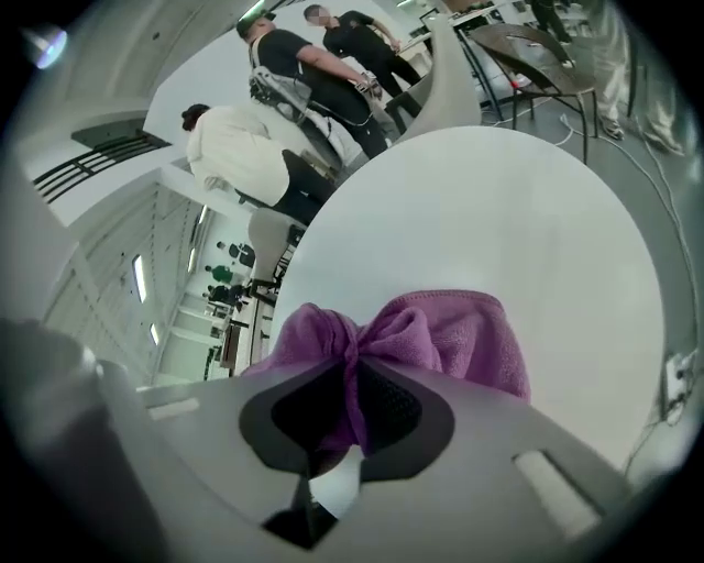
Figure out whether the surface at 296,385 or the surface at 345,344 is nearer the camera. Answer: the surface at 296,385
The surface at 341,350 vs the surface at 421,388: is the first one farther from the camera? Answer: yep
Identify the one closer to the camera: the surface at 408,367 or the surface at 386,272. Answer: the surface at 408,367
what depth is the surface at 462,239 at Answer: about 0.14 m
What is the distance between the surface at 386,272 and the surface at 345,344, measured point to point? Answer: about 0.11 m
